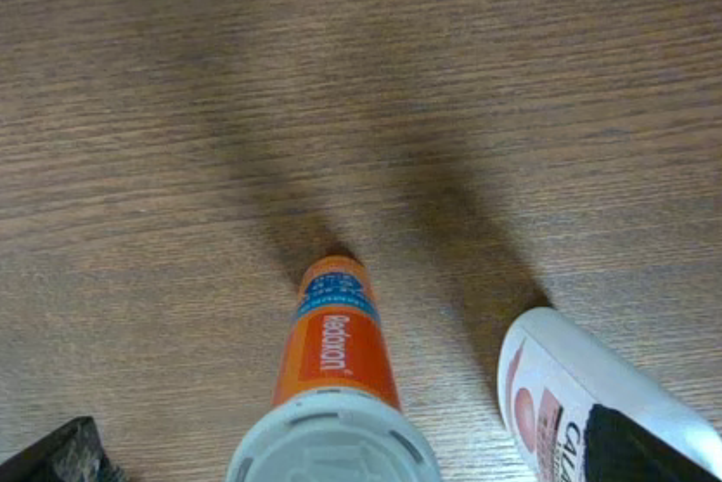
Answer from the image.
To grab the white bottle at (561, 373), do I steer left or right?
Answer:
My answer: right.
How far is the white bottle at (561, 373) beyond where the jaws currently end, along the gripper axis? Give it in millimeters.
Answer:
64 mm from the fingertips.
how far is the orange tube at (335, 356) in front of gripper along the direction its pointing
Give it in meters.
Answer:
Still 0.017 m.
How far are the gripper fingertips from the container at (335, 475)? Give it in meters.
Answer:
Looks like 0.013 m.
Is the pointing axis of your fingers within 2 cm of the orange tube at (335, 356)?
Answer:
Yes.
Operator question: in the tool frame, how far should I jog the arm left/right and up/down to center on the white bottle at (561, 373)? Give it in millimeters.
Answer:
It's 72 mm right and 34 mm down.
